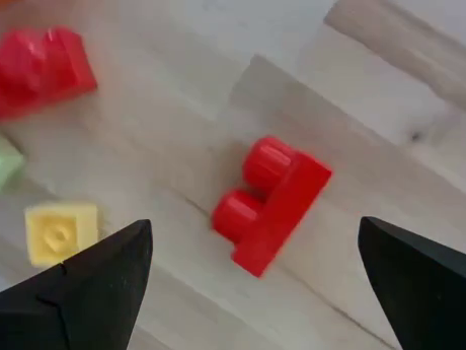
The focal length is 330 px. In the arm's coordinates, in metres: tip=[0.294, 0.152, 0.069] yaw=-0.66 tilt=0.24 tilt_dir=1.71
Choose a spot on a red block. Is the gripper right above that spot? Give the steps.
Red block: pixel (255, 218)
Going straight down, the gripper lands at: (272, 202)
Offset right in the picture ≈ -0.008 m
Offset up in the picture ≈ -0.009 m
Picture right, in the arm's axes = (cos(yaw), sin(yaw)) = (cos(-0.66), sin(-0.66)) = (0.790, -0.613)
Picture up, in the arm's axes = (-sin(yaw), cos(yaw)) = (0.613, 0.790)
Move = offset right * picture right + offset up * picture up = -0.008 * (0.790, -0.613) + (-0.009) * (0.613, 0.790) = (-0.012, -0.002) m
New position = tip + move = (0.294, 0.152) + (-0.012, -0.002) = (0.282, 0.150) m
Length of the move = sqrt((-0.012)^2 + (-0.002)^2) = 0.012 m
Lined up (within 0.02 m)? 0.012 < 0.02, so yes
